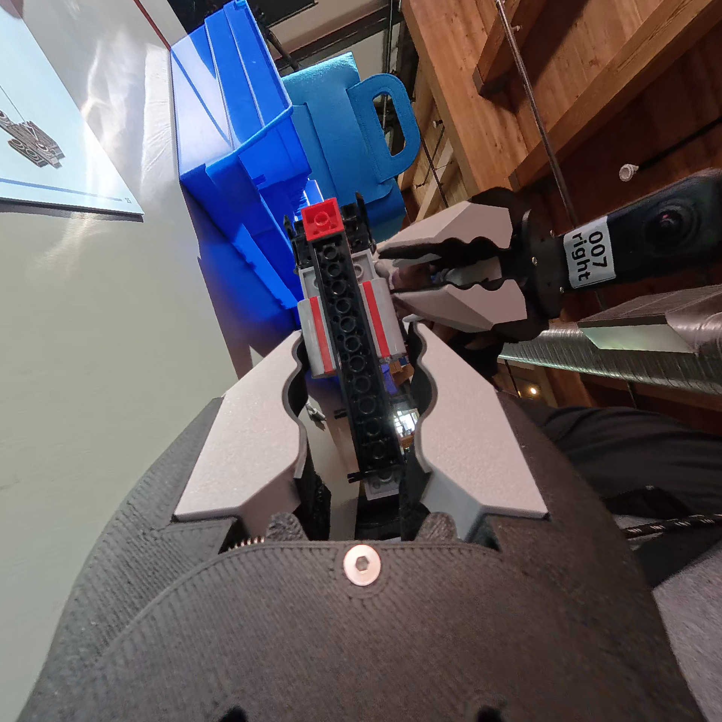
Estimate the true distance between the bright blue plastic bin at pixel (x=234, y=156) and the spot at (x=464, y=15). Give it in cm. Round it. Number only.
515
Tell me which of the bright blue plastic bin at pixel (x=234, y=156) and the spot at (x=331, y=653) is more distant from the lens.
bright blue plastic bin at pixel (x=234, y=156)
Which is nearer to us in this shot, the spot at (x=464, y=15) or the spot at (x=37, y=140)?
spot at (x=37, y=140)
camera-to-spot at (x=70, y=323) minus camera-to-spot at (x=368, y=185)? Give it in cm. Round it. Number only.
-50
